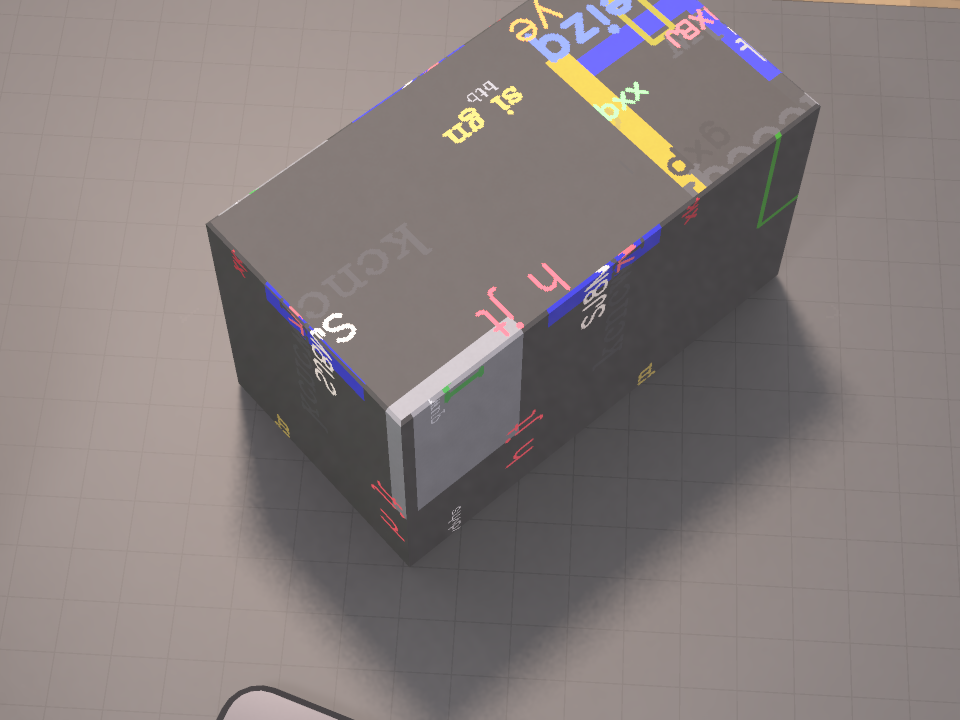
Prompt: distance from camera to the box at (x=509, y=249)?
A: 24.4 cm B: 44.4 cm
Response: B: 44.4 cm

Prompt: Find which of the spot at (x=391, y=118) and the spot at (x=314, y=131) lies farther from the camera.
A: the spot at (x=391, y=118) B: the spot at (x=314, y=131)
Response: B: the spot at (x=314, y=131)

Prompt: What depth would a depth sensor at the camera report for the spot at (x=355, y=201)?
A: 64.7 cm B: 45.0 cm
Response: B: 45.0 cm

